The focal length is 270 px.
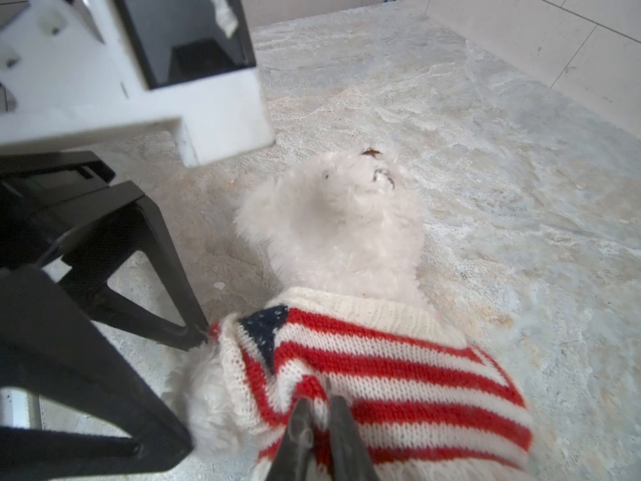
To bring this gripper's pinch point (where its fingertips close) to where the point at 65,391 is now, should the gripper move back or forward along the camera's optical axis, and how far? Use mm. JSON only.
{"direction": "back", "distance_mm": 27}

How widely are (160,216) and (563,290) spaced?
1.074 feet

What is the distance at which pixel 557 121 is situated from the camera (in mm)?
404

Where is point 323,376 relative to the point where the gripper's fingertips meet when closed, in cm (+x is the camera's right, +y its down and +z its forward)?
(0.4, -0.7, 1.2)

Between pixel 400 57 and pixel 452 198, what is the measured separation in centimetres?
29.9

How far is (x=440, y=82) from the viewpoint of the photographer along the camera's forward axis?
0.44 metres

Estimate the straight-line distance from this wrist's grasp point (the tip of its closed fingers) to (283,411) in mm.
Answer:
12

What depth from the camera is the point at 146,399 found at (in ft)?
0.27

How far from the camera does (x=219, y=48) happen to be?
2.92 inches

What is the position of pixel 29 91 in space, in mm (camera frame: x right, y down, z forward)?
(-76, -36, 72)

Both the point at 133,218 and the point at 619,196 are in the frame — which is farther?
the point at 619,196

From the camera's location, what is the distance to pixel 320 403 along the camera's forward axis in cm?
9.0

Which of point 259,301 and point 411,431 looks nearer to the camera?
point 411,431

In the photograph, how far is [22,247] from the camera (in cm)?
7.5

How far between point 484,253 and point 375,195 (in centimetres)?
17.1

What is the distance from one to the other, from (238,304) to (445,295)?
0.17 m

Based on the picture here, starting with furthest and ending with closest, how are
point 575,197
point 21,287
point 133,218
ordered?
point 575,197
point 133,218
point 21,287

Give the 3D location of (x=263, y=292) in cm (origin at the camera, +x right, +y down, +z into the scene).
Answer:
(-4.8, 4.2, 22.2)

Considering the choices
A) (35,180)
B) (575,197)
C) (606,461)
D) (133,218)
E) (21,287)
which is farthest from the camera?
(575,197)

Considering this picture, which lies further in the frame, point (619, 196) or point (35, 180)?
point (619, 196)

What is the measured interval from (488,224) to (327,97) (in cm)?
25.9

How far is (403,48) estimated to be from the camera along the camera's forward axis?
494 mm

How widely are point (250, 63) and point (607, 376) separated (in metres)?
0.31

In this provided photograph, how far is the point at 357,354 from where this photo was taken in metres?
0.11

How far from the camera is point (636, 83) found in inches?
16.19

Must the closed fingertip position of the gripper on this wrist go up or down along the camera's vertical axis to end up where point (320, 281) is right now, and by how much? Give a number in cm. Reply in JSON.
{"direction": "up", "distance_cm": 3.5}

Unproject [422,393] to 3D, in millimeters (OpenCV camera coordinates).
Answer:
(40, 56, 103)
